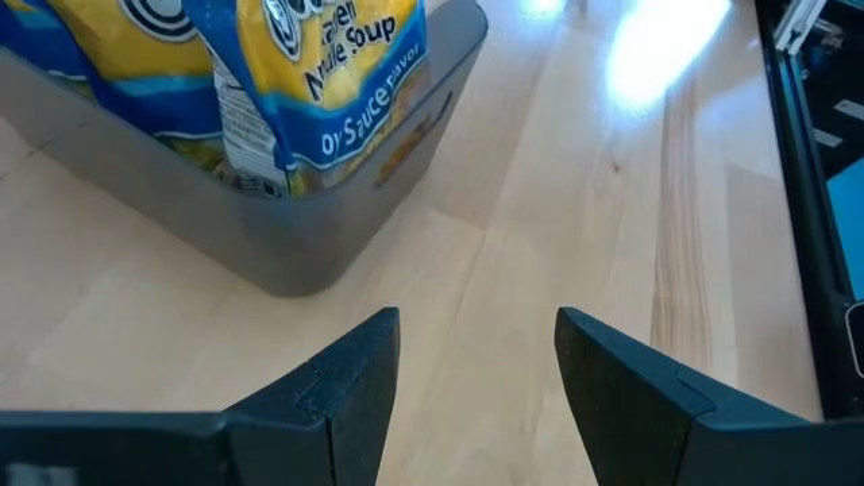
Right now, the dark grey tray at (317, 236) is 69mm from the gripper tips.
